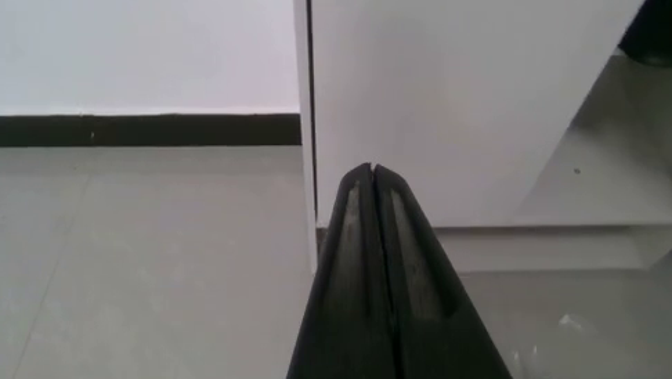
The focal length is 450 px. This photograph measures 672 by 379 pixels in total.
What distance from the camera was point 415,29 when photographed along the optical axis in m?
0.306

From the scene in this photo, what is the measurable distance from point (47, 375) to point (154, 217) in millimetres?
227

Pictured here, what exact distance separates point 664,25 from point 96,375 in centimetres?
67.0

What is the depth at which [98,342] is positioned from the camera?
53.3 cm

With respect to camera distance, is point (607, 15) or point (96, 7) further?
point (96, 7)

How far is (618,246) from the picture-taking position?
61.0 cm

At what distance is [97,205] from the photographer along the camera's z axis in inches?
25.35

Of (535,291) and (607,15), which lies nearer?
(607,15)

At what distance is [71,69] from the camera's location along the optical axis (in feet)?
1.996

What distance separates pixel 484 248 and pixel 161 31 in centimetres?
50.4

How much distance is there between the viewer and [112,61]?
601mm

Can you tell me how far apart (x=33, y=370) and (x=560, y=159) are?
67.0 cm

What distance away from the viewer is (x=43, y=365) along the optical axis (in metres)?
0.516

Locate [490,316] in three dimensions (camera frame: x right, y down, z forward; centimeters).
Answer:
(19.6, 16.1, 56.8)

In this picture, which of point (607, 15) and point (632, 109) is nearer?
point (607, 15)

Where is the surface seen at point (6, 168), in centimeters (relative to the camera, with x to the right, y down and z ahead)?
(-50.0, -3.3, 67.9)

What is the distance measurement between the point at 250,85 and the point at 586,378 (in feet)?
1.868

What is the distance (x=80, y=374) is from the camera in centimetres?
51.2

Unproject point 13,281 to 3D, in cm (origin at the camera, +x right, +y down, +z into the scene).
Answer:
(-41.7, 11.9, 57.6)

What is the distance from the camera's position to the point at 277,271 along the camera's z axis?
593mm

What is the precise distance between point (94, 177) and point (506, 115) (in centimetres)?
58.6
